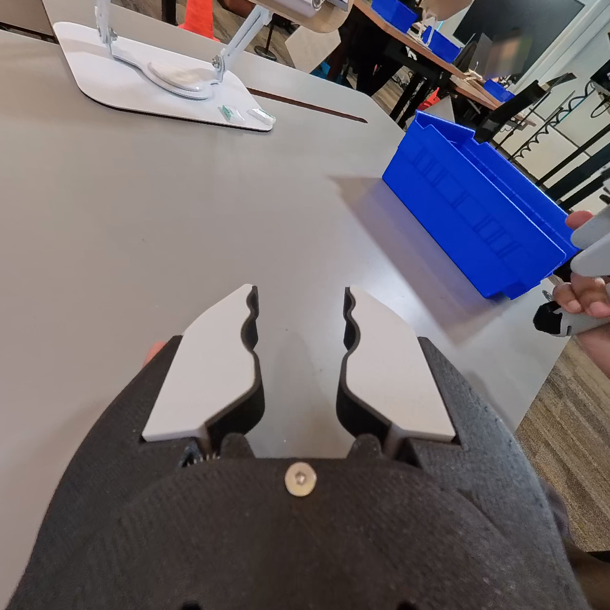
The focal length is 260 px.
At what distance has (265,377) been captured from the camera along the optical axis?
18.2 cm

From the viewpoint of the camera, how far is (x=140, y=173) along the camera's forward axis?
23.3cm

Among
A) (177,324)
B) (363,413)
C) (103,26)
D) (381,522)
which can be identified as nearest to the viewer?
(381,522)

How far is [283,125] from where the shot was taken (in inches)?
15.96

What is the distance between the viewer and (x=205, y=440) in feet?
0.206

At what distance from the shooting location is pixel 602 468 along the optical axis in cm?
139.8

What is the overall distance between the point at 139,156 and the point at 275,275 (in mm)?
174

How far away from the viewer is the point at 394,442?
0.210 feet

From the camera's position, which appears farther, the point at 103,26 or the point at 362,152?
the point at 362,152

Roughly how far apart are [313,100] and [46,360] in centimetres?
61.1

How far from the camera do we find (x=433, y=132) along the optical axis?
359 mm

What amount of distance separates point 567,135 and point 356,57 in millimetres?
4226

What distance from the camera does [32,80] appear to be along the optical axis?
0.239 meters

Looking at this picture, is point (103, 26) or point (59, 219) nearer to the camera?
point (59, 219)

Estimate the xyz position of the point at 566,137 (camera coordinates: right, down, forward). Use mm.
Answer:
(4197, -2686, 4110)

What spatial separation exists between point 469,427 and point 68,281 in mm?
220

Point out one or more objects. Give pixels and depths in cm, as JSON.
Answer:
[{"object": "grey table", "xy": [165, 204], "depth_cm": 22.6}]

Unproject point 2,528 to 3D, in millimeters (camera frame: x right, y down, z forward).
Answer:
(-123, 91, 104)
